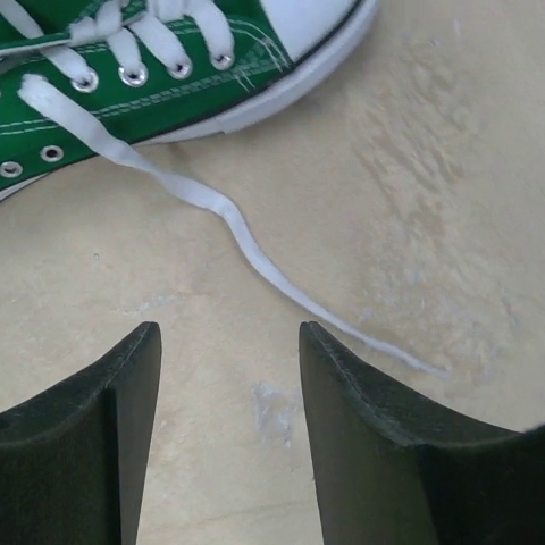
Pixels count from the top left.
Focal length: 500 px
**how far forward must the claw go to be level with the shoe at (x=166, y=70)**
Estimated 3.6 in.

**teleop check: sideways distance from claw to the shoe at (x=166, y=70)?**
0.9 in to the left.

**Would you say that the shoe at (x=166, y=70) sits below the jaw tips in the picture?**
No.

